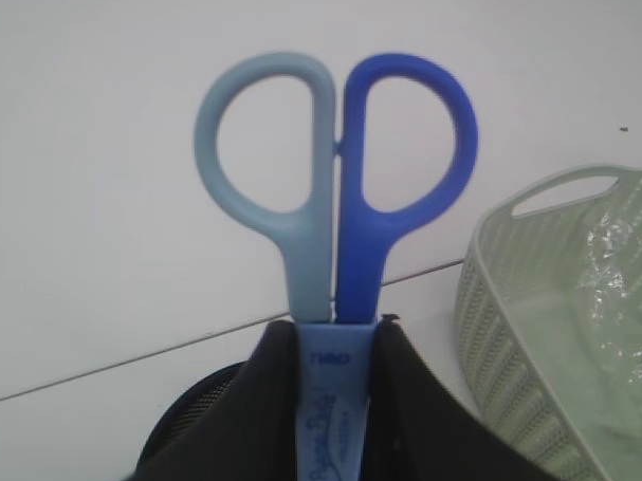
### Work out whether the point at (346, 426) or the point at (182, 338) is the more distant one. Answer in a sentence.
That would be the point at (182, 338).

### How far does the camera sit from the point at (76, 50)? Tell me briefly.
43.4 cm.

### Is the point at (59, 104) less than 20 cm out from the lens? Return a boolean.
false

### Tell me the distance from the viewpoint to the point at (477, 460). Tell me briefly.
About 6.9 cm.

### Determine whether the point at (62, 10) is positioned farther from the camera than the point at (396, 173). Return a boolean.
true

